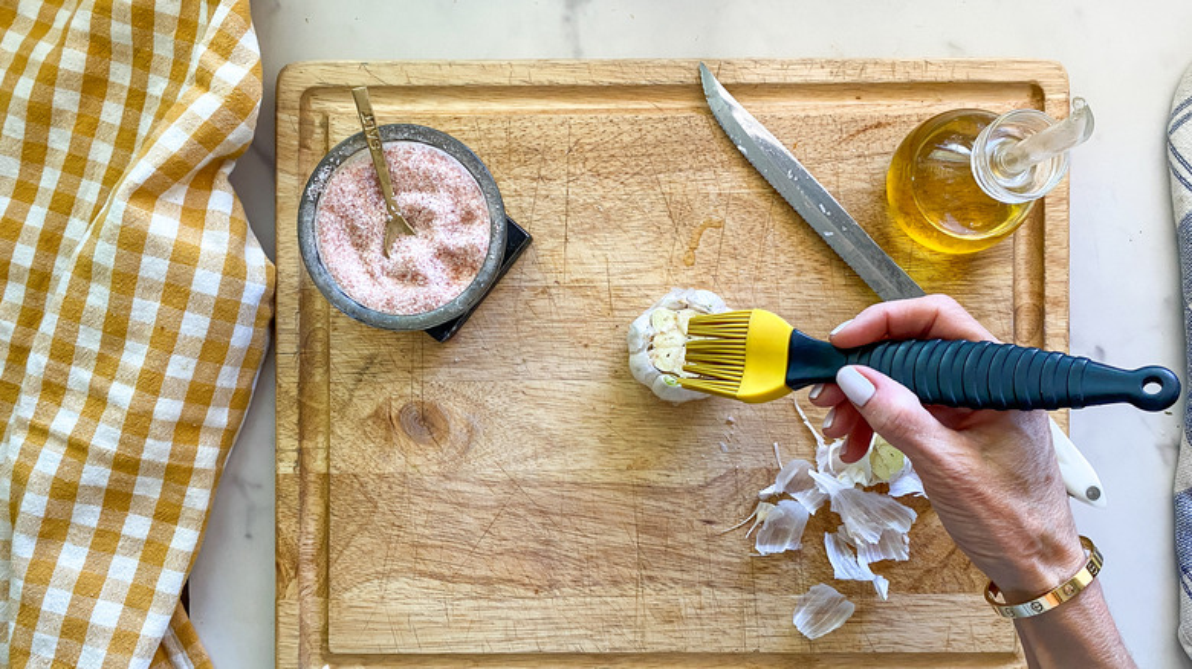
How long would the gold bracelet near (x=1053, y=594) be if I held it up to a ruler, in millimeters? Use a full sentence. A ruler laid along the gold bracelet near (x=1053, y=594) would read about 57 millimeters.
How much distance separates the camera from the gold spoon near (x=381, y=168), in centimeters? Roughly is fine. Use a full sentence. Relative to the camera, the gold spoon near (x=381, y=168) sits at a depth of 63 centimeters.
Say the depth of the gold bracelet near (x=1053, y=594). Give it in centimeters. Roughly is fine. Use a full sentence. The depth of the gold bracelet near (x=1053, y=594) is 61 centimeters.
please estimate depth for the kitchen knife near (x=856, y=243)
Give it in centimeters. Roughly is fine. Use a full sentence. The depth of the kitchen knife near (x=856, y=243) is 68 centimeters.
